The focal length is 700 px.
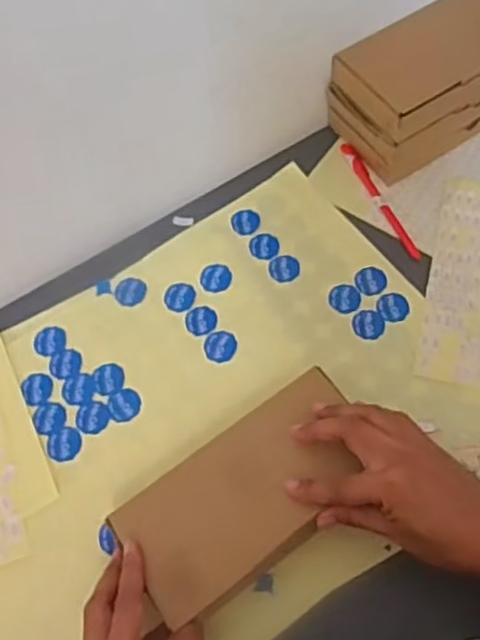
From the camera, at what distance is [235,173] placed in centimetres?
66.7

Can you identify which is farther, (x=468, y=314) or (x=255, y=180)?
(x=255, y=180)

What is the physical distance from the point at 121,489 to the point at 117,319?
0.480 feet

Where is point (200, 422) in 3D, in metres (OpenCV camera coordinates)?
(-0.031, 0.081, 0.570)

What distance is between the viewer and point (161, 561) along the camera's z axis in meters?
0.499

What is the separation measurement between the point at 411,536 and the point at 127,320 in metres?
0.301

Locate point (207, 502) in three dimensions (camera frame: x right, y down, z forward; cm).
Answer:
(-2.3, 13.3, 52.2)

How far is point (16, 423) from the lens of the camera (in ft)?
1.911

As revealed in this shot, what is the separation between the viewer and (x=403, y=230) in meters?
0.630

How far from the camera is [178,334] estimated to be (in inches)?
23.97

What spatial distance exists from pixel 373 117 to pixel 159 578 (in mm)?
408

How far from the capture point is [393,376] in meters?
0.580

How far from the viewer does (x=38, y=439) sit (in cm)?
57.6

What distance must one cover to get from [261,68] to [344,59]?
82mm

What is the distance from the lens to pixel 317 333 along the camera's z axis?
0.603m

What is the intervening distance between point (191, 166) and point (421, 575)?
40.2 cm

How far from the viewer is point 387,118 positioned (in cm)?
58.7

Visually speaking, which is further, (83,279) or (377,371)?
(83,279)

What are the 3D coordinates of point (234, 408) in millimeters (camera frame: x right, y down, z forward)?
(-4, 71, 572)

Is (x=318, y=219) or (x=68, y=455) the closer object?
(x=68, y=455)

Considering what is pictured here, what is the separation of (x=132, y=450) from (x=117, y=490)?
0.032 m
